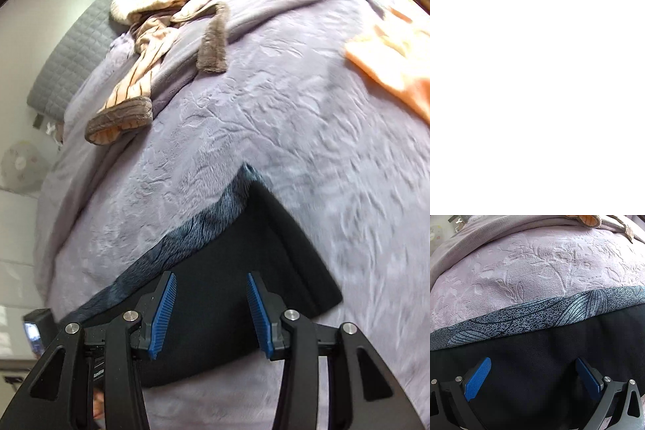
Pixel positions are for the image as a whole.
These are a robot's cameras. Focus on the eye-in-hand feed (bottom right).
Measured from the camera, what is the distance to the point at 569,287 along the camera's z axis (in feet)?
0.404

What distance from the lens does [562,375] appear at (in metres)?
0.103

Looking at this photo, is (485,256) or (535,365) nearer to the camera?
(535,365)

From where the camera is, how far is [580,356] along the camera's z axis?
0.108 meters

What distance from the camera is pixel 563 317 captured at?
11.9cm

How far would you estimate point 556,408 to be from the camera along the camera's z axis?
0.298 feet

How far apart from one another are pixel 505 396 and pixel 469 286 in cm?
18.8

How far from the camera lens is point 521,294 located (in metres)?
0.128

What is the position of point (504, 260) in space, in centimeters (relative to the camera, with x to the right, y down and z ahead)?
(-5.6, -11.1, 14.9)

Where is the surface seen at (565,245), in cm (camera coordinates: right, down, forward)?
(5.1, -13.4, 13.6)

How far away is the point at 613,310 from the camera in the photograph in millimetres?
119

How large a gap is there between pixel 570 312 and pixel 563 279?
0.045 meters

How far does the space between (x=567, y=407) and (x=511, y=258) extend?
0.776 feet

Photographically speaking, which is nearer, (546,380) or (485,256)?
(546,380)

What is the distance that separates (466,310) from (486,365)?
99 mm

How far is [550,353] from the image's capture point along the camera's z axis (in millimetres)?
112
